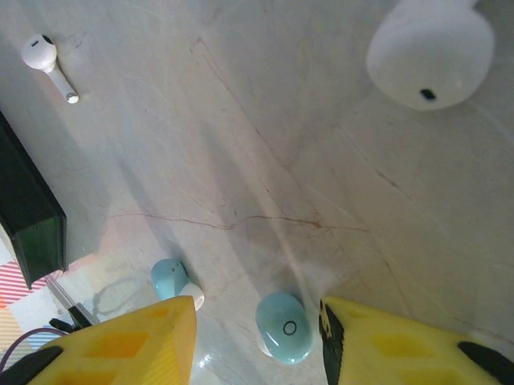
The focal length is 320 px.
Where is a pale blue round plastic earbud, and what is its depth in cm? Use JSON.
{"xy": [281, 317], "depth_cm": 9.4}
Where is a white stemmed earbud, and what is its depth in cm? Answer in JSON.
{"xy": [38, 51], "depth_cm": 14.5}
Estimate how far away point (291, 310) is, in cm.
9.5
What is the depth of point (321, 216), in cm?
8.0
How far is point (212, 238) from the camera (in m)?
0.121
